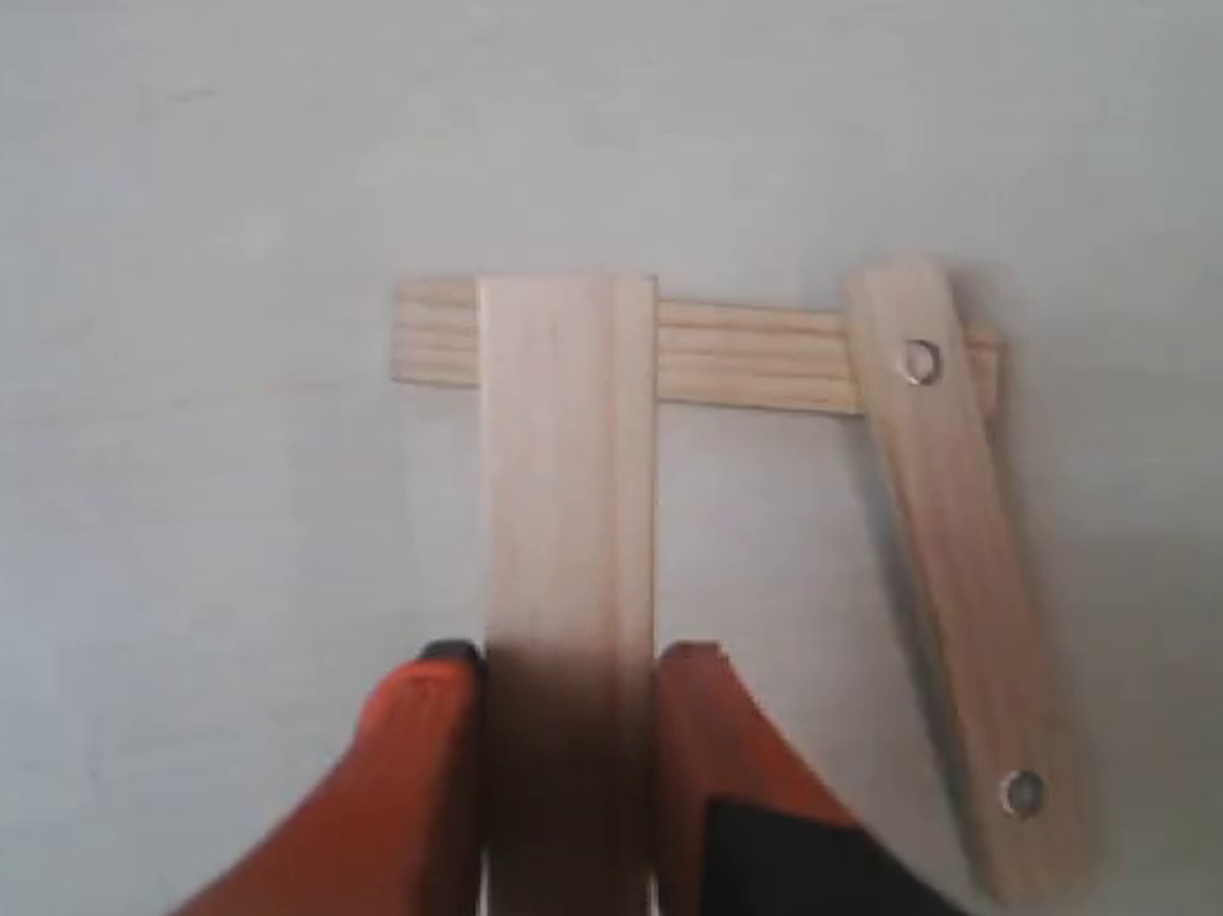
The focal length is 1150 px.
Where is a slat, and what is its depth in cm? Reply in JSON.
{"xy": [568, 340], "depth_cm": 10.5}
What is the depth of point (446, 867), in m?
0.076
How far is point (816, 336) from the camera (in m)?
0.206
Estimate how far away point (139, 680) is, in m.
0.188
